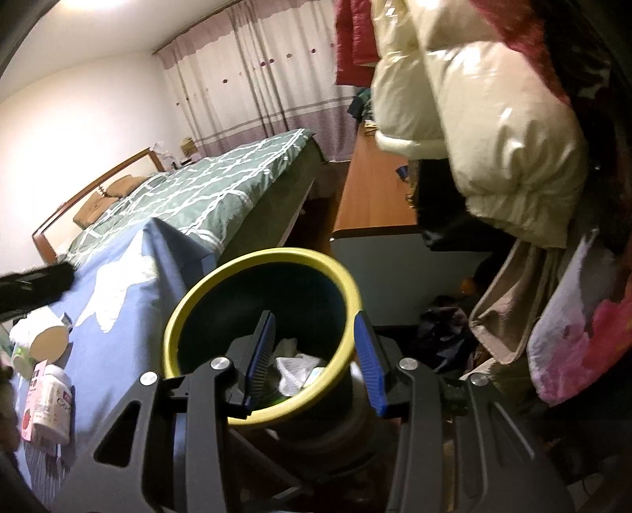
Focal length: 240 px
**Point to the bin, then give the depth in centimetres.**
(x=261, y=257), 33.2 centimetres

